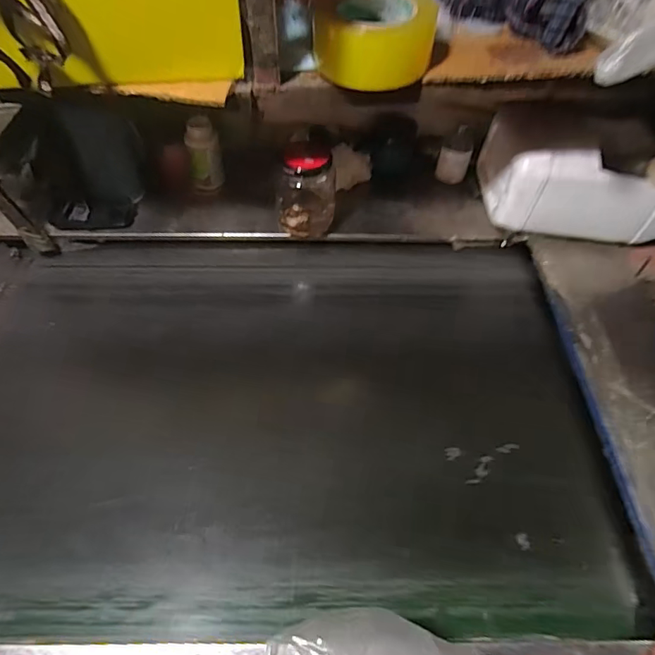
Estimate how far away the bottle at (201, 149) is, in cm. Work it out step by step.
Edges: (196, 115), (213, 192)
True size ≈ 12.0 cm
Size in pixels = sqrt((213 - 196)^2 + (192 - 115)^2) = 79 px
Focal length ≈ 490 px
Depth = focal length * true size / size in pixels = 490 * 12.0 / 79 = 74.4 cm
